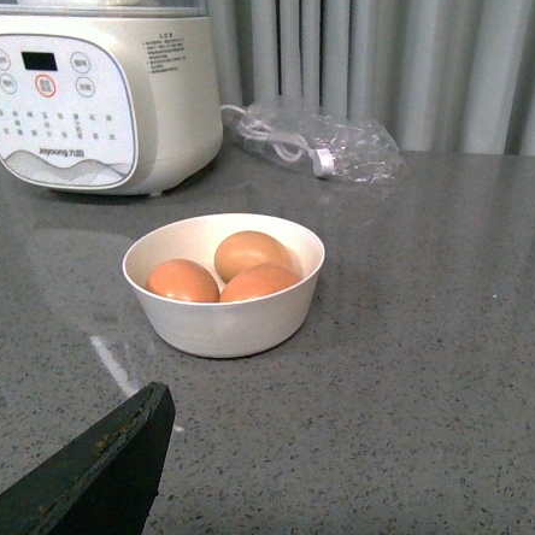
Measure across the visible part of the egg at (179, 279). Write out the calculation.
Physical size ~ 3.8 cm
Edges: (150, 275), (216, 284)
Size in pixels = sqrt((216 - 150)**2 + (284 - 275)**2) = 67 px
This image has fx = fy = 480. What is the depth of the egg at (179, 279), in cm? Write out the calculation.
Distance = focal length * physical size / size in pixels = 480 * 3.8 / 67 = 27.2 cm
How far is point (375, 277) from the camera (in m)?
0.362
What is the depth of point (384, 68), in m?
0.653
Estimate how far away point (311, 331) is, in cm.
30.0
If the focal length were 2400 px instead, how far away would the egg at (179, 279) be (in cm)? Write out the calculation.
Distance = focal length * physical size / size in pixels = 2400 * 3.8 / 67 = 136.1 cm
